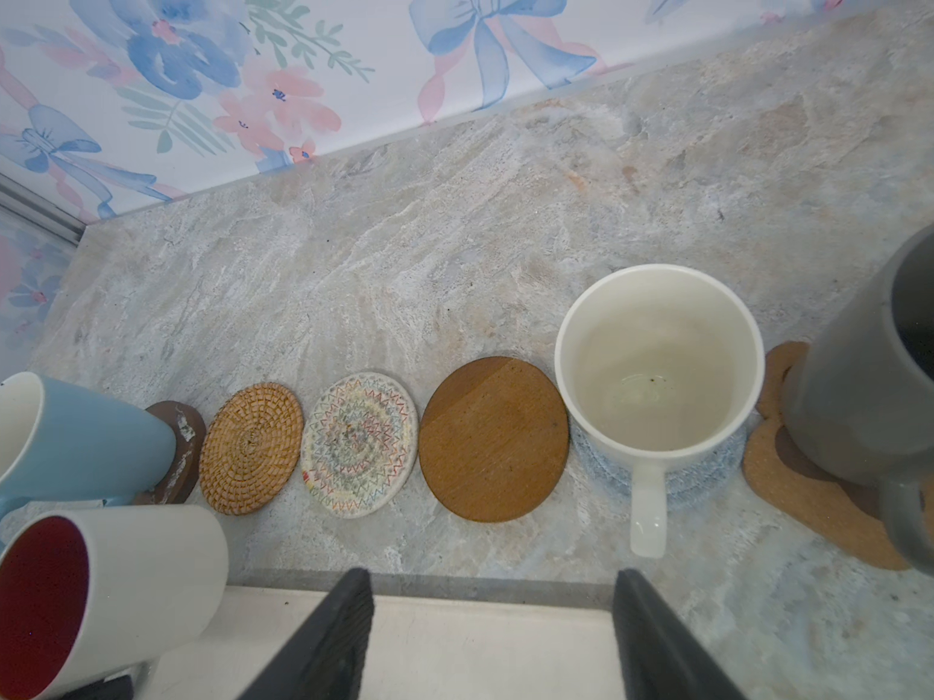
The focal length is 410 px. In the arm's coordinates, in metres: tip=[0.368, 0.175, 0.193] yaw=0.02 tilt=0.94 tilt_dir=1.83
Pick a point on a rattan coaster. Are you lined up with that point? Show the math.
Rattan coaster: pixel (249, 449)
Where the gripper would land if lowered straight down: (575, 571)
Gap right in the image ≈ -0.267 m
Gap up in the image ≈ 0.090 m
Image right, in the arm's axes = (cos(yaw), sin(yaw)) = (cos(0.02), sin(0.02)) = (1.000, 0.020)
Image up, in the arm's axes = (-sin(yaw), cos(yaw)) = (-0.020, 1.000)
Move = gap right · image right + gap up · image up = -0.267 · (1.000, 0.020) + 0.090 · (-0.020, 1.000) = (-0.269, 0.085) m
Target = tip + move = (0.368, 0.175) + (-0.269, 0.085) = (0.099, 0.260) m
Distance to move = √((-0.269)² + 0.085²) = 0.282 m
Lined up (within 0.02 m)? 0.282 ≥ 0.02, so no
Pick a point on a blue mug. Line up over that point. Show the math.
Blue mug: pixel (63, 430)
Where the gripper would land if lowered straight down: (575, 571)
Gap right in the image ≈ -0.334 m
Gap up in the image ≈ 0.087 m
Image right, in the arm's axes = (cos(yaw), sin(yaw)) = (cos(0.02), sin(0.02)) = (1.000, 0.020)
Image up, in the arm's axes = (-sin(yaw), cos(yaw)) = (-0.020, 1.000)
Move = gap right · image right + gap up · image up = -0.334 · (1.000, 0.020) + 0.087 · (-0.020, 1.000) = (-0.336, 0.080) m
Target = tip + move = (0.368, 0.175) + (-0.336, 0.080) = (0.032, 0.255) m
Distance to move = √((-0.336)² + 0.080²) = 0.345 m
Lined up before moving (within 0.02 m)? 0.345 ≥ 0.02, so no
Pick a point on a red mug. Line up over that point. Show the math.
Red mug: pixel (100, 593)
Where the gripper would land if lowered straight down: (575, 571)
Gap right in the image ≈ -0.218 m
Gap up in the image ≈ -0.007 m
Image right, in the arm's axes = (cos(yaw), sin(yaw)) = (cos(0.02), sin(0.02)) = (1.000, 0.020)
Image up, in the arm's axes = (-sin(yaw), cos(yaw)) = (-0.020, 1.000)
Move = gap right · image right + gap up · image up = -0.218 · (1.000, 0.020) + (-0.007) · (-0.020, 1.000) = (-0.218, -0.011) m
Target = tip + move = (0.368, 0.175) + (-0.218, -0.011) = (0.150, 0.164) m
Distance to move = √((-0.218)² + (-0.011)²) = 0.218 m
Lined up before moving (within 0.02 m)? 0.218 ≥ 0.02, so no
